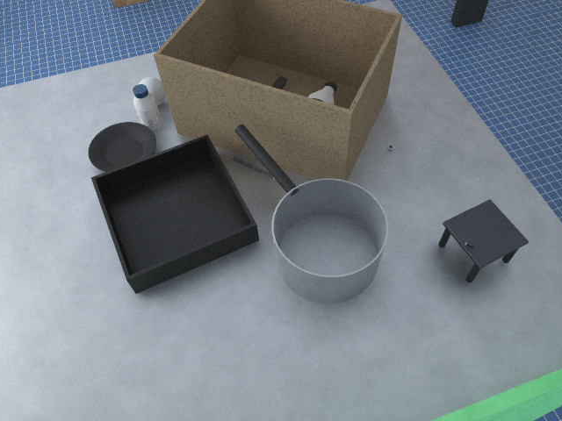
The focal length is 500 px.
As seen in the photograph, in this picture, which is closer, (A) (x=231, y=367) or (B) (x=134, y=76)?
(A) (x=231, y=367)

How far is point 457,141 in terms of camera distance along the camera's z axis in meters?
1.096

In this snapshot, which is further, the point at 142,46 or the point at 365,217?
the point at 142,46

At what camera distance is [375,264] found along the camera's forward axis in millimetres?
837

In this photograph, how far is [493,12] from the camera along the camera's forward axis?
253.7 centimetres

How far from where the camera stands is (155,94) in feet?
3.757

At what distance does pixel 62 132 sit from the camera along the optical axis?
1156 mm

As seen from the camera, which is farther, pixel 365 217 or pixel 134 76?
pixel 134 76

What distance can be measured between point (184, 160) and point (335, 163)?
329mm

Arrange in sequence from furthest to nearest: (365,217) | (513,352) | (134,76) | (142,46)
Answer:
1. (142,46)
2. (134,76)
3. (365,217)
4. (513,352)

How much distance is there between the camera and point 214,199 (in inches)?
40.61

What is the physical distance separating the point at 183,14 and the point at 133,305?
209.5cm

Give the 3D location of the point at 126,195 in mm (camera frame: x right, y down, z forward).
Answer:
(-319, -32, 1047)

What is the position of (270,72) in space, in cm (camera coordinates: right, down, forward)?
(-2.5, -34.3, 123.9)

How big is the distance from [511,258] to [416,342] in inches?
9.69

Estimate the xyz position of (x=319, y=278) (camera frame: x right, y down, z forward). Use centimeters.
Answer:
(6.2, 11.0, 80.9)

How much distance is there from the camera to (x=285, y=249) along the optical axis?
37.73 inches

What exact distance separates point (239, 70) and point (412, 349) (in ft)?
2.568

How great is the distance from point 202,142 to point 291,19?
348mm

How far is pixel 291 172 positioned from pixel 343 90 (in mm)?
274

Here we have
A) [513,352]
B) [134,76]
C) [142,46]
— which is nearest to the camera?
[513,352]

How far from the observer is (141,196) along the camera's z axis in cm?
104.4

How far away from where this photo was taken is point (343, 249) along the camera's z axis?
3.127ft
